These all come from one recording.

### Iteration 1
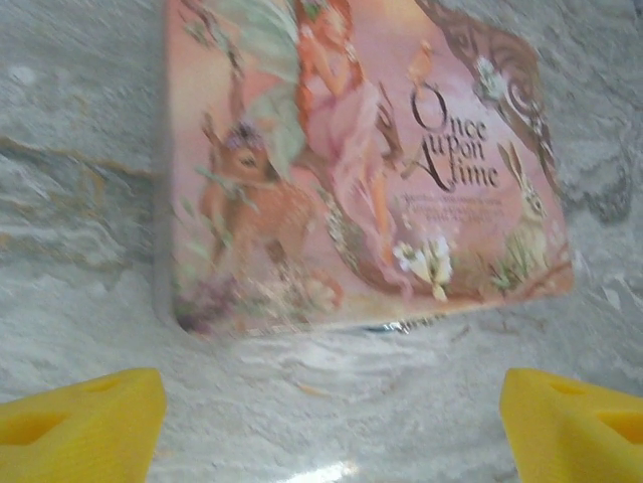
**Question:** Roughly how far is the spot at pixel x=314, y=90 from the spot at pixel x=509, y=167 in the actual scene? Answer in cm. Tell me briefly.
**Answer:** My estimate is 13.4 centimeters.

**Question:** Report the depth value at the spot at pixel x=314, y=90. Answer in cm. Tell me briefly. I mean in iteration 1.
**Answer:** The camera is 17.8 centimeters from the spot at pixel x=314, y=90.


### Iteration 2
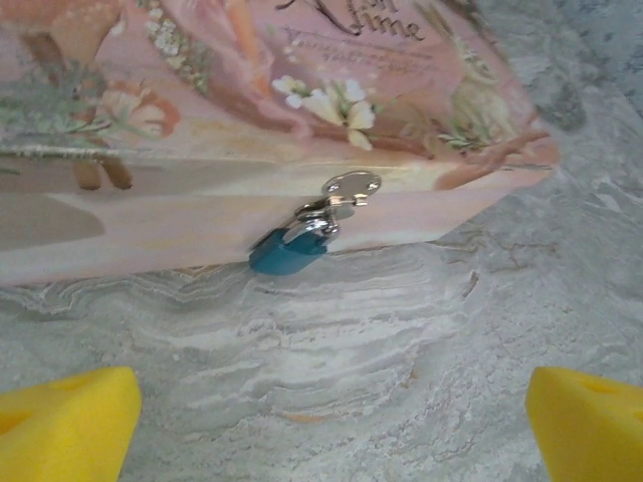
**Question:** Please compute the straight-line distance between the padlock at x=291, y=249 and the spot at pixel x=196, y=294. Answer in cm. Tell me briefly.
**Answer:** Best guess: 4.8 centimeters.

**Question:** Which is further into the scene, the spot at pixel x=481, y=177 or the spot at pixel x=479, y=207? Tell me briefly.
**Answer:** That's the spot at pixel x=479, y=207.


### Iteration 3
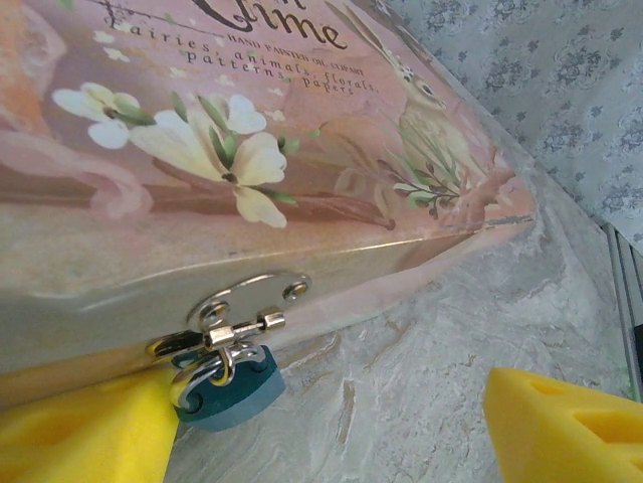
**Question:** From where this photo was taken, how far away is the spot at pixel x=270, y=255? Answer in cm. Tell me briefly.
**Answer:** I'd say 6.0 centimeters.

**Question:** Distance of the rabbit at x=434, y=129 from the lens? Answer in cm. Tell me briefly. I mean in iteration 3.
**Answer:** I'd say 12.2 centimeters.

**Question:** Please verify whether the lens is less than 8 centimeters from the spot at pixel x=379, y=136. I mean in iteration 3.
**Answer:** No


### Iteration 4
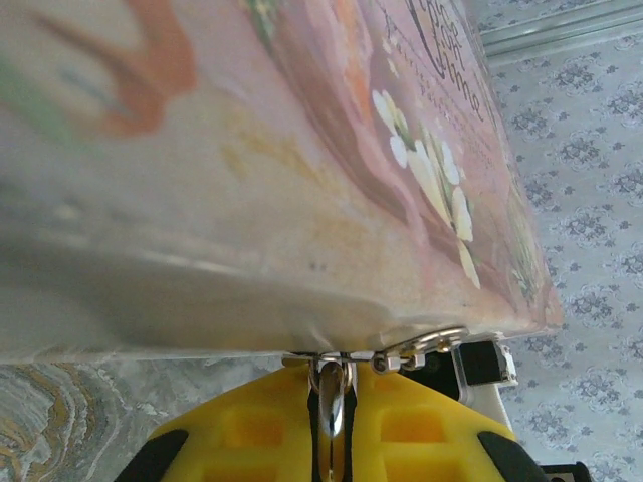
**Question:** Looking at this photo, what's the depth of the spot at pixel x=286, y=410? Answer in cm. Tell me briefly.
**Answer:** That's 7.0 centimeters.

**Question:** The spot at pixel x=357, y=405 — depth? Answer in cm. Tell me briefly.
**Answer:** 7.1 centimeters, roughly.

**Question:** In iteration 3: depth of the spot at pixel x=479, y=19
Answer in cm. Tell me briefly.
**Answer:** About 51.4 centimeters.

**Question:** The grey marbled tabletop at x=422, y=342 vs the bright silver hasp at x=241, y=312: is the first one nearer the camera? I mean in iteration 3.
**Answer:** No


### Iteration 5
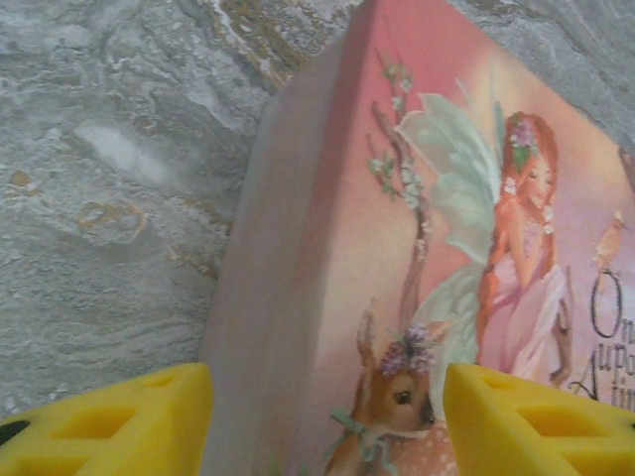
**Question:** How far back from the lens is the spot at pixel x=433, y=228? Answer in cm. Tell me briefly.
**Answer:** Somewhere near 10.4 centimeters.

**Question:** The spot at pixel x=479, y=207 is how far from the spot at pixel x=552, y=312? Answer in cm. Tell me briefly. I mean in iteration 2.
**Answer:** They're about 12.4 centimeters apart.


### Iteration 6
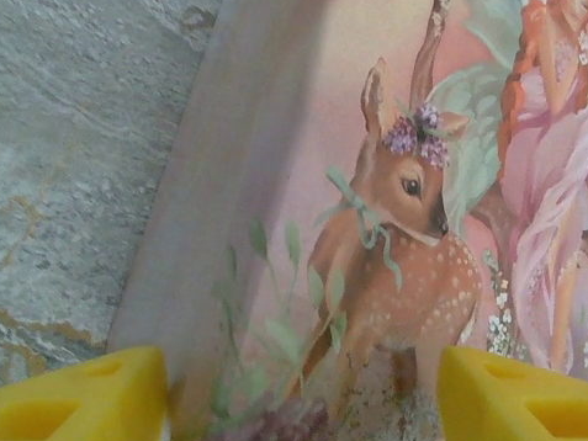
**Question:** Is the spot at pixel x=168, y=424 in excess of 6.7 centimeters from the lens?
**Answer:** Yes

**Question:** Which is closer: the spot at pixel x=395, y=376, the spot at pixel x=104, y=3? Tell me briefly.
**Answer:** The closer one is the spot at pixel x=395, y=376.

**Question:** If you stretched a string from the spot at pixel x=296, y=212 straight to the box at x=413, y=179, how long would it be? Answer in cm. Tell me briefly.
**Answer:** Around 2.8 centimeters.

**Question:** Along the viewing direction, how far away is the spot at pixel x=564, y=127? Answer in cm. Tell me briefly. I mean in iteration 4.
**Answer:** It's 127.5 centimeters away.

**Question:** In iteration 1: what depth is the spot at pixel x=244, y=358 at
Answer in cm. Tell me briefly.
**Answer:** 22.8 centimeters from the camera.

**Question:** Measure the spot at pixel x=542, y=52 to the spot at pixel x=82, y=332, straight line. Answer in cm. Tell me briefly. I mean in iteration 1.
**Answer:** The distance is about 51.4 centimeters.

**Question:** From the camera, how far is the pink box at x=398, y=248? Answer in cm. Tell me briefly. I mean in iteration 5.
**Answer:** Estimated at 9.8 centimeters.

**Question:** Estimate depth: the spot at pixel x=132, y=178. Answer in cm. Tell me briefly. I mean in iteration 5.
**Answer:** Close to 14.6 centimeters.

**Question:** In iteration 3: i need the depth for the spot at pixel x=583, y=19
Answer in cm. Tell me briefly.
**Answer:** Maybe 46.5 centimeters.

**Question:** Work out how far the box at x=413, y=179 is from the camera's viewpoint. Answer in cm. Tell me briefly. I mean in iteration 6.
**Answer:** I'd estimate 9.9 centimeters.

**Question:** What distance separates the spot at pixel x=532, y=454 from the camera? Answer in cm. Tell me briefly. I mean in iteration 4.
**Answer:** Depth: 57.7 centimeters.

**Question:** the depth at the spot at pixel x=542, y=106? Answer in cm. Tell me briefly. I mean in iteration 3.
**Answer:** Maybe 52.4 centimeters.

